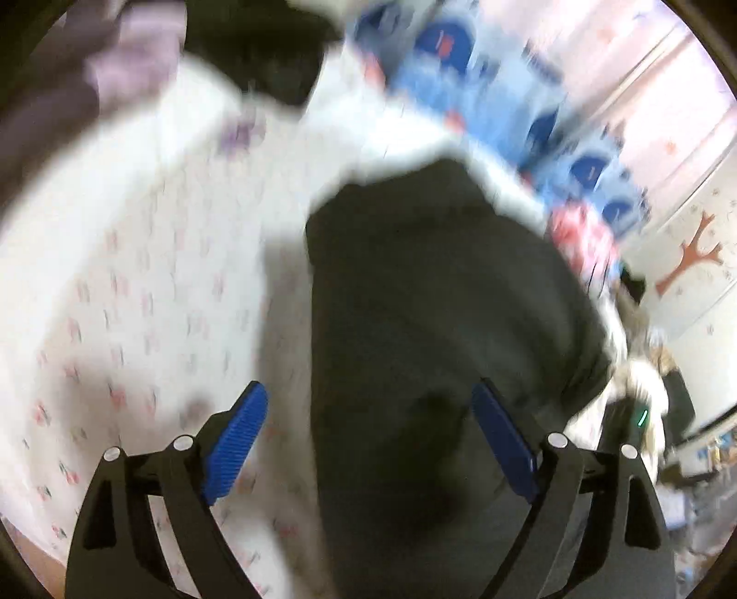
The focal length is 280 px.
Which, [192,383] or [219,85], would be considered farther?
[219,85]

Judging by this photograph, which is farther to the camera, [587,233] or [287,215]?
[587,233]

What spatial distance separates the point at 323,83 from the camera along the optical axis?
59.2 cm

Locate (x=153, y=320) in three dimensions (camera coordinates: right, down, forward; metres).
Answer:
(-0.181, 0.010, 0.188)

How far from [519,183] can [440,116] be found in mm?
388

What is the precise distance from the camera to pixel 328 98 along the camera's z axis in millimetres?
578

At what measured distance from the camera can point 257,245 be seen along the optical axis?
0.288m

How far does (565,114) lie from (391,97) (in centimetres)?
72.2

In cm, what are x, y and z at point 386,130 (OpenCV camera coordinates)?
(4.6, -45.6, 62.4)

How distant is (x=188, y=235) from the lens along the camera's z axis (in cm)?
25.0

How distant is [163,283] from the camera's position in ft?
0.685

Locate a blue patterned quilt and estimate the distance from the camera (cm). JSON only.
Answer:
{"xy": [529, 101], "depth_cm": 72.2}

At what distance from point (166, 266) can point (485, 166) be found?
91.8cm

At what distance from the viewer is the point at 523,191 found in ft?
2.823

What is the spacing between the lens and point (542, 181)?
857 millimetres

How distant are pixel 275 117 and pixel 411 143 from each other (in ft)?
1.167

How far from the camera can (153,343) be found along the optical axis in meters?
0.180

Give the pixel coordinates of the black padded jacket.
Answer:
[438, 300]

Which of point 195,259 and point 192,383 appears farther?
point 195,259
